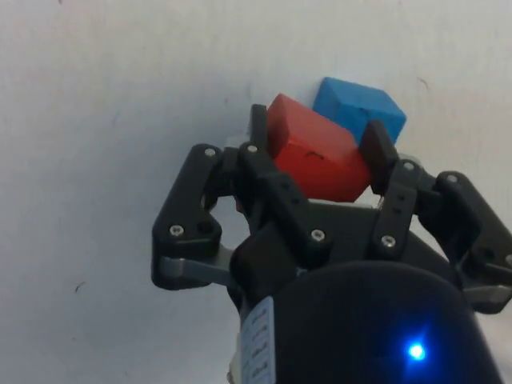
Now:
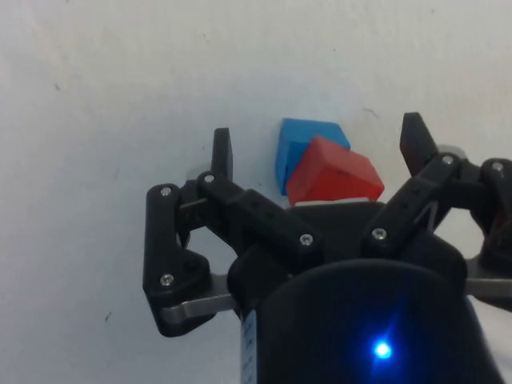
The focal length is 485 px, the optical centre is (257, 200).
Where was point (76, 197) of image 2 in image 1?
[62, 141]
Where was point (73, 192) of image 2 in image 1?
[59, 135]
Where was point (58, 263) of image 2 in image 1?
[29, 218]
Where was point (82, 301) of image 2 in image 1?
[52, 265]
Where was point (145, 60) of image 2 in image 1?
out of view
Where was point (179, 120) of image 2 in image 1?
[203, 62]
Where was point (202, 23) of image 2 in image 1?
out of view
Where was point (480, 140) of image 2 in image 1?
out of view
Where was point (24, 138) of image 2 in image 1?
[6, 60]
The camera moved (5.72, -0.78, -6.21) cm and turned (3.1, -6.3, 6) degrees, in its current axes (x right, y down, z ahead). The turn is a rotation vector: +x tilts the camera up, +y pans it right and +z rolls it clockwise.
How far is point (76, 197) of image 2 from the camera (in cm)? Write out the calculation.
In image 1: (62, 141)
Lens distortion: small
Without the rotation = (62, 141) rotated by (-3.1, 6.3, -6) degrees = (119, 186)
Parallax in x = 119 − 76 = 43 px
Pixels from centre = 119 − 257 = -138 px
Depth = (focal length × move right − pixels from centre × move ahead) ÷ parallax = (485 × 5.72 − (-138) × (-6.21)) ÷ 43 = (2774.2 − 856.98) ÷ 43 = 1917.22 ÷ 43 = 44.6 cm
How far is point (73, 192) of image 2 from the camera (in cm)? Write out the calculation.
In image 1: (59, 135)
Lens distortion: small
Without the rotation = (59, 135) rotated by (-3.1, 6.3, -6) degrees = (115, 181)
Parallax in x = 115 − 73 = 42 px
Pixels from centre = 115 − 257 = -142 px
Depth = (focal length × move right − pixels from centre × move ahead) ÷ parallax = (485 × 5.72 − (-142) × (-6.21)) ÷ 42 = (2774.2 − 881.82) ÷ 42 = 1892.38 ÷ 42 = 45.1 cm
